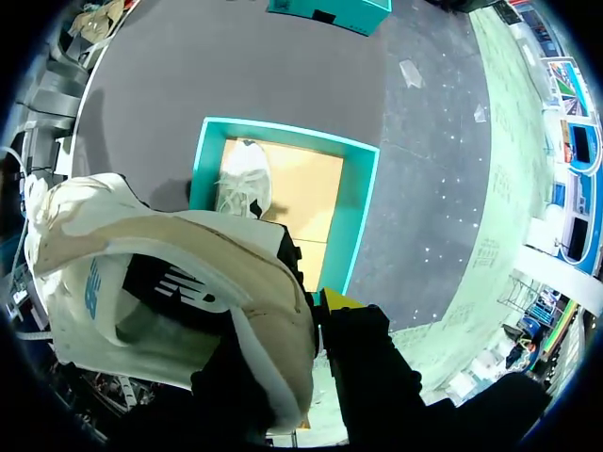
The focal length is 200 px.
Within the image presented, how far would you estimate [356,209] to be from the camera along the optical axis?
1.208 ft

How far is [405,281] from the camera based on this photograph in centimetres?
153.0

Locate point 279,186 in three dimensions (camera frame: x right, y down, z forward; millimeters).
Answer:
(-59, -67, 438)

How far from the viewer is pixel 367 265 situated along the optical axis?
1415mm

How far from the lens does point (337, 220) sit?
44.2 centimetres

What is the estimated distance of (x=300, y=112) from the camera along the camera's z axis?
41.4 centimetres

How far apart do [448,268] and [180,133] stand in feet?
7.422

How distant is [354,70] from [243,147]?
0.355 meters

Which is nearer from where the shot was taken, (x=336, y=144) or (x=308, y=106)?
(x=336, y=144)

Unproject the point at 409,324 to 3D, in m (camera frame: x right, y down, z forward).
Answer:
(1.103, 1.148, 1.703)

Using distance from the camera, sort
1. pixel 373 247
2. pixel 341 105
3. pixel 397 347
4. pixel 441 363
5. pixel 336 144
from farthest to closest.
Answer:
pixel 441 363, pixel 397 347, pixel 373 247, pixel 341 105, pixel 336 144

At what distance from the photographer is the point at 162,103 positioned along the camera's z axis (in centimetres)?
34.1

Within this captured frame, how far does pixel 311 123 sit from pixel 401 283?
1589mm

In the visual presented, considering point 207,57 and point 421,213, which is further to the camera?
point 421,213

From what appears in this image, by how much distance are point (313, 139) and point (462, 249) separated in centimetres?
210.6

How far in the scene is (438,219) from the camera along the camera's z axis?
1433 mm

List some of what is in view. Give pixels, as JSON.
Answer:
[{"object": "shoe", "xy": [160, 283]}]

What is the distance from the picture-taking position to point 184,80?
1.114 ft
